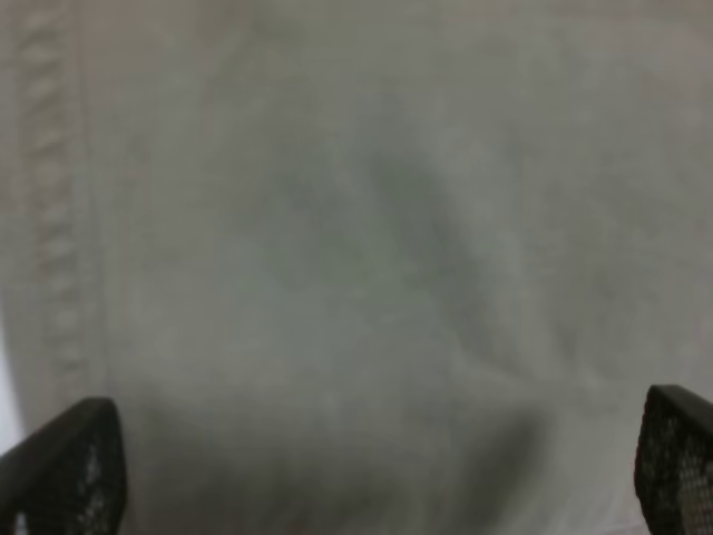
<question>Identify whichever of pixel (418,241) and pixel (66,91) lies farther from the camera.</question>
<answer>Pixel (418,241)</answer>
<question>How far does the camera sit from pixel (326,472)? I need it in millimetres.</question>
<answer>160 mm</answer>
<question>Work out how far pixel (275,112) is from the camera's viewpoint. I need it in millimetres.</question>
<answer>137 mm</answer>
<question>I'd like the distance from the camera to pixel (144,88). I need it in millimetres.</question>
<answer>130 mm</answer>
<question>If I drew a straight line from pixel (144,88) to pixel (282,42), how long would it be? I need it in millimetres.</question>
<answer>28 mm</answer>
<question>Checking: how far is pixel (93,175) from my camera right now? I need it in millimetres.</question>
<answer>132 mm</answer>
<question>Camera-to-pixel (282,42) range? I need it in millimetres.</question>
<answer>134 mm</answer>
